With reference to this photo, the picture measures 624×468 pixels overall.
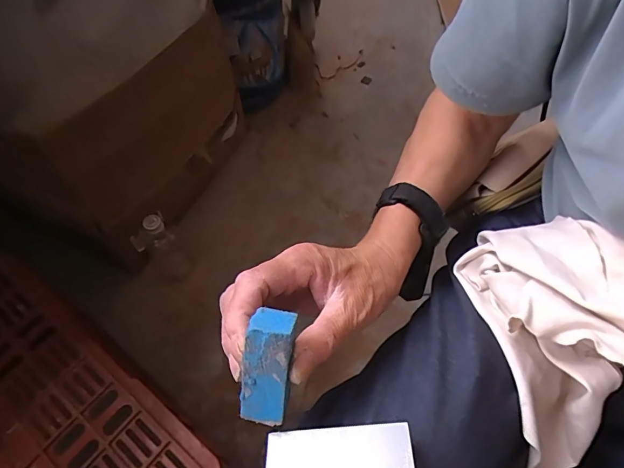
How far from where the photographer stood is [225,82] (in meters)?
0.797

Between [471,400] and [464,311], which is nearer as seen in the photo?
[471,400]

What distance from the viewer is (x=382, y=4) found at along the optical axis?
1.247m

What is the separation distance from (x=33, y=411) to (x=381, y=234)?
46.3cm

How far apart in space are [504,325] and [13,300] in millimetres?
603

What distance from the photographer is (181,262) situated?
83.0 cm

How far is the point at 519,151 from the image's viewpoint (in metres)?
0.439

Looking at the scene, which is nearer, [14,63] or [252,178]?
[14,63]

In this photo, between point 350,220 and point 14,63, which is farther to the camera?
point 350,220

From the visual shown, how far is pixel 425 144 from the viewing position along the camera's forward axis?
395mm

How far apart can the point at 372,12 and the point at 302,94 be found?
34.4 centimetres

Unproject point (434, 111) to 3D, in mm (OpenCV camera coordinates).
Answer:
(121, -120, 407)

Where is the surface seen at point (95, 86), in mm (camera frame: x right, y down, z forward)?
(-392, -268, 751)

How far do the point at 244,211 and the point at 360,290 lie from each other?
673 mm

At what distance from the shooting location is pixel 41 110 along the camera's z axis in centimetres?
75.7

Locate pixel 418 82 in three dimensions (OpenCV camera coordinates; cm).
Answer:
(28.7, -40.7, 111.2)

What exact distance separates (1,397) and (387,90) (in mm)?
1026

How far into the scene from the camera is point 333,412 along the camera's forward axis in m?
0.277

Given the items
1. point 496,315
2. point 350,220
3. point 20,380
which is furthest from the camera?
point 350,220

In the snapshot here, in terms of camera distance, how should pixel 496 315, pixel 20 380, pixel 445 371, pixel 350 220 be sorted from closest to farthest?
pixel 445 371 → pixel 496 315 → pixel 20 380 → pixel 350 220

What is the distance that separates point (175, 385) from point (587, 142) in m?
0.692

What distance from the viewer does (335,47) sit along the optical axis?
1.150 m

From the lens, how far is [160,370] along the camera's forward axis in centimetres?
72.9
